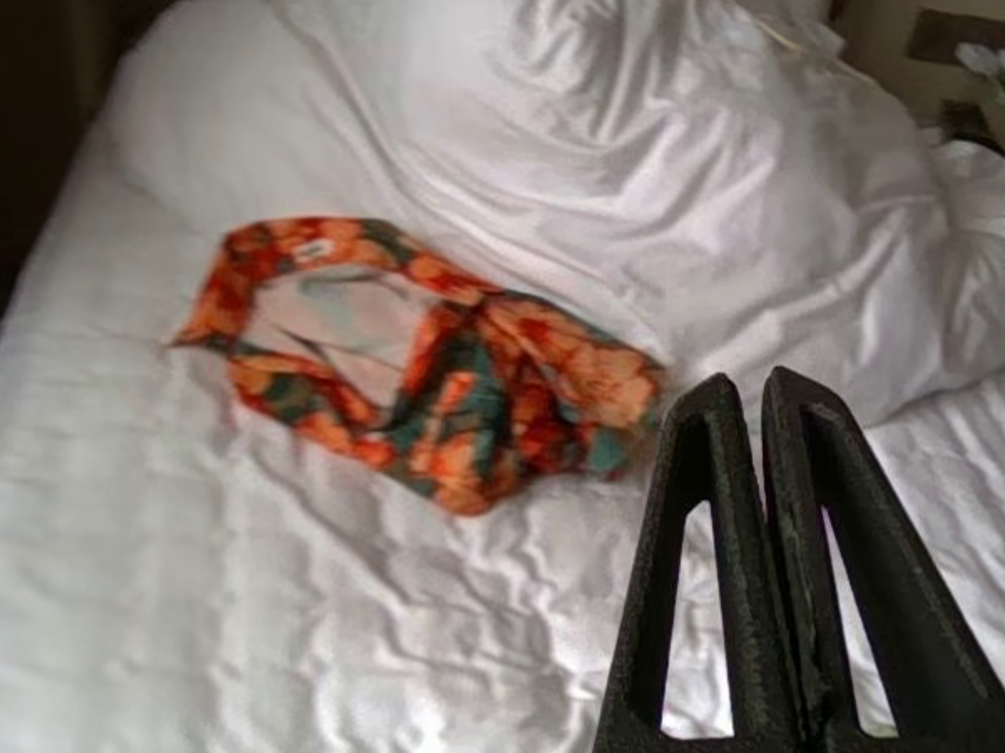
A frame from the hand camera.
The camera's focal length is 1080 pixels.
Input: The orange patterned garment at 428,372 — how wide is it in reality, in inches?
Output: About 7.7 in
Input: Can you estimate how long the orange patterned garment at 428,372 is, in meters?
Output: About 0.445 m
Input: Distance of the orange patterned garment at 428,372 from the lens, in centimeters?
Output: About 93.9 cm
